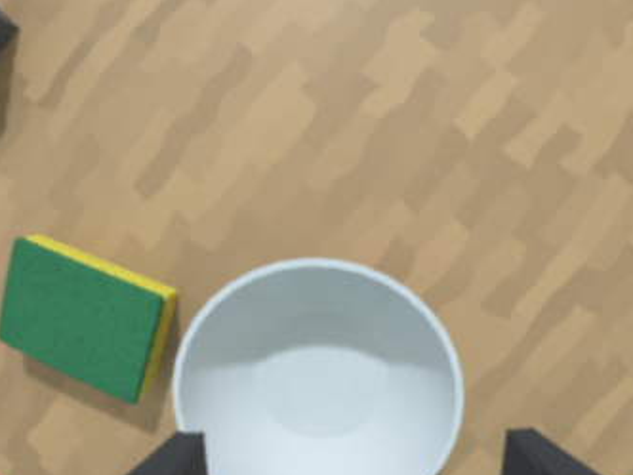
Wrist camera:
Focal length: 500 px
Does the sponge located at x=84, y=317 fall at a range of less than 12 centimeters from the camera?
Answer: No
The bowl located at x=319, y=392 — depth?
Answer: 23.3 centimeters
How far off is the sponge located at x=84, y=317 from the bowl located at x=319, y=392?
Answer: 11.9 centimeters
